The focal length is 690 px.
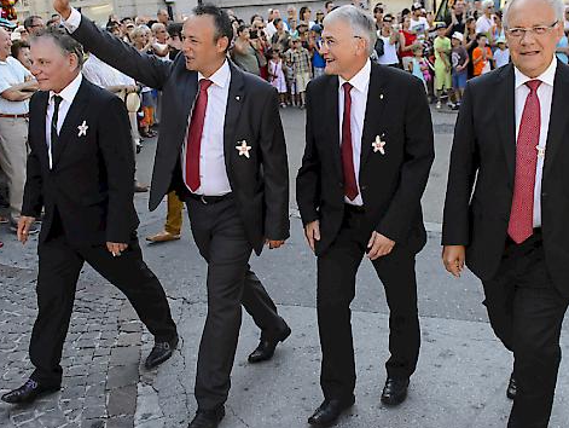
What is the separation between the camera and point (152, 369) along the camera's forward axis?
4.27 meters

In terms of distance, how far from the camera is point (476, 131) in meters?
2.97

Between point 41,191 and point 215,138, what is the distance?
1.15 meters

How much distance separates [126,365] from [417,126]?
235 centimetres

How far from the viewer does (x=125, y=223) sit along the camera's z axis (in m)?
3.80

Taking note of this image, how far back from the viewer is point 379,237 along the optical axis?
3270mm

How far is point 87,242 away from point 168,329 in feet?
2.78

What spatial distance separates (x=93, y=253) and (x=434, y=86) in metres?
12.2

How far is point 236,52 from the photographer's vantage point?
905 cm

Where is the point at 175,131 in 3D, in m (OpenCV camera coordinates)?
(-0.55, -0.42, 3.56)

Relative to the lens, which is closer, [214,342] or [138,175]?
[214,342]

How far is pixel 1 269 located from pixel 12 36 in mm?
4071

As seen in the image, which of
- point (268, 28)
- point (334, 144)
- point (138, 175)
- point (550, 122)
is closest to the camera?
point (550, 122)

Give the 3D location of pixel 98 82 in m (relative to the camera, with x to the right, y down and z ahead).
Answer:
(-2.10, -1.48, 7.99)

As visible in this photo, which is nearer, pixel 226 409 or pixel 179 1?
pixel 226 409

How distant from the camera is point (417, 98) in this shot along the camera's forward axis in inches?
130

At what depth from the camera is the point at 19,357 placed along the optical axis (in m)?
4.52

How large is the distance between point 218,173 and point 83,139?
2.53 ft

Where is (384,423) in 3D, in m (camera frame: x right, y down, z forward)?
(0.51, 1.07, 3.48)

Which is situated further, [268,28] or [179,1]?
[179,1]

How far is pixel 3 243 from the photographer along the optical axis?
6862 millimetres

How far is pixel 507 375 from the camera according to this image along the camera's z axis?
12.7ft

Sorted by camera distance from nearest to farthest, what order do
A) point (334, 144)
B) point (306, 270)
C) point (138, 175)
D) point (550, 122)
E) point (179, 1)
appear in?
point (550, 122)
point (334, 144)
point (306, 270)
point (138, 175)
point (179, 1)
